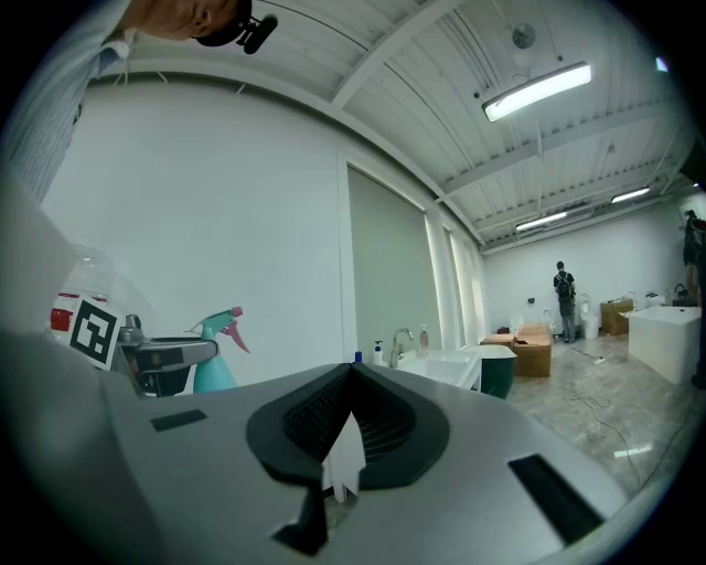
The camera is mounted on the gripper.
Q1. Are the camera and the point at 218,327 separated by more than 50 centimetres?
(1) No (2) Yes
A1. (1)

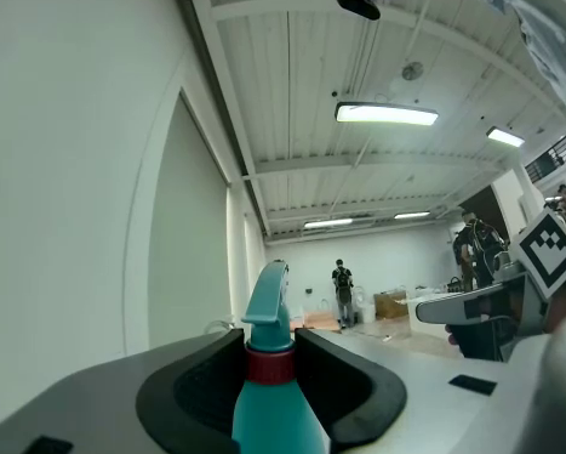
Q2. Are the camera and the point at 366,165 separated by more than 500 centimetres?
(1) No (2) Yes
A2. (1)

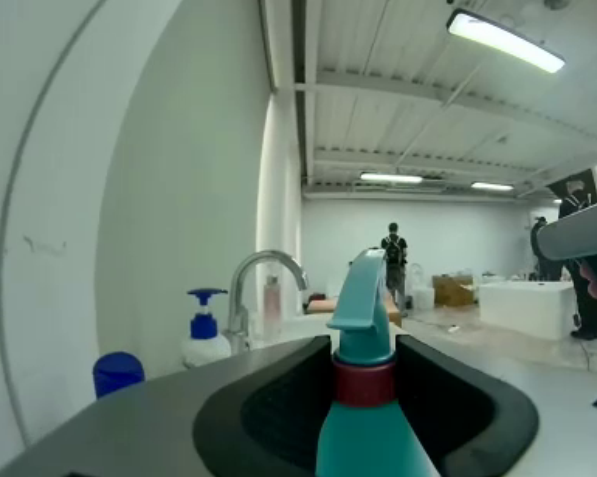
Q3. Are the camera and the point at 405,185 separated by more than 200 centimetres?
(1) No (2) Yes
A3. (2)

